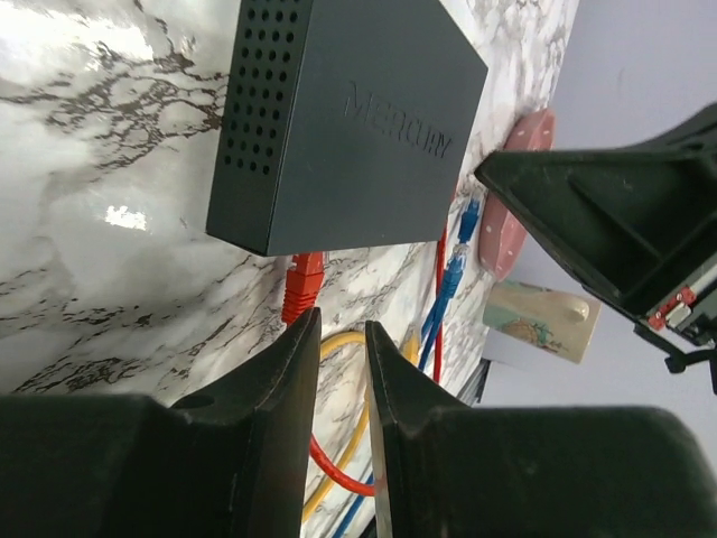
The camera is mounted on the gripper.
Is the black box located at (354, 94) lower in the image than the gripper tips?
No.
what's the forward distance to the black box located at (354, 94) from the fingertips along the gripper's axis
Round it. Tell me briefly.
Approximately 0.05 m.
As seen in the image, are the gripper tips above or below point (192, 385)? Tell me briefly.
The gripper tips appear above point (192, 385) in the image.
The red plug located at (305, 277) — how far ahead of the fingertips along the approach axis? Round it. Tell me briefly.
Approx. 0.02 m.
